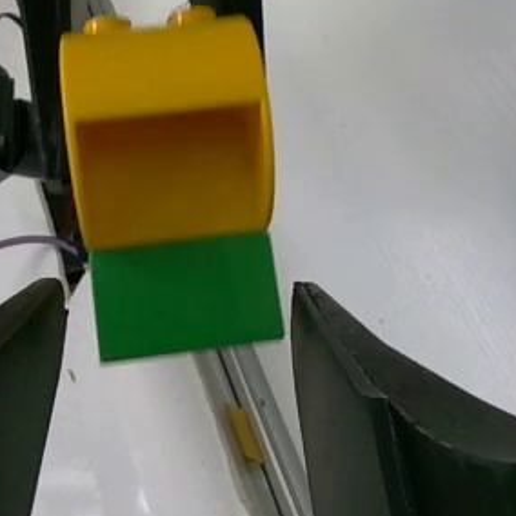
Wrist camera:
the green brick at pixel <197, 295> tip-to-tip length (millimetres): 31
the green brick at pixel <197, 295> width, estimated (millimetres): 18
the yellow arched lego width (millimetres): 32
